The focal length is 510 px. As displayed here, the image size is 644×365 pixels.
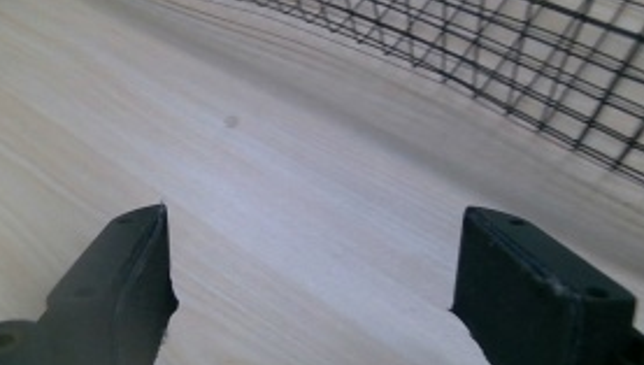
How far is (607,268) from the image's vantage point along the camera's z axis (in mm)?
164

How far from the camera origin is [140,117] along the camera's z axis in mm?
228

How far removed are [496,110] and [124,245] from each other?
15.5 cm

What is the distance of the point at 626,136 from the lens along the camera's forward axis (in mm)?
184

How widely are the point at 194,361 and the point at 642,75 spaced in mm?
188

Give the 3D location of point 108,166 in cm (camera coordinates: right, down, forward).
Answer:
(-9.6, -0.7, 21.9)

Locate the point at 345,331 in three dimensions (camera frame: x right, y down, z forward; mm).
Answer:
(7, 50, 169)

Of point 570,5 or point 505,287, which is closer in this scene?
point 505,287

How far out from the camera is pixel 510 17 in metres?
0.212

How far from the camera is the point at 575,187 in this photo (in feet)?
0.584

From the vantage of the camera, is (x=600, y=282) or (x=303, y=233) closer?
(x=600, y=282)

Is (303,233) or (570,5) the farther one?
(570,5)

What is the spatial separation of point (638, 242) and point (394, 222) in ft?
0.245

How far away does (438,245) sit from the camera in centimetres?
17.7

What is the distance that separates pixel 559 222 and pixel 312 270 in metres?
0.083

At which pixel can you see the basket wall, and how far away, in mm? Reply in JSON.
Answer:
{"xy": [589, 59], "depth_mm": 198}

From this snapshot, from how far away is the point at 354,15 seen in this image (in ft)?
0.741

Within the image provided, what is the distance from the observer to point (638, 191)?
0.174 m
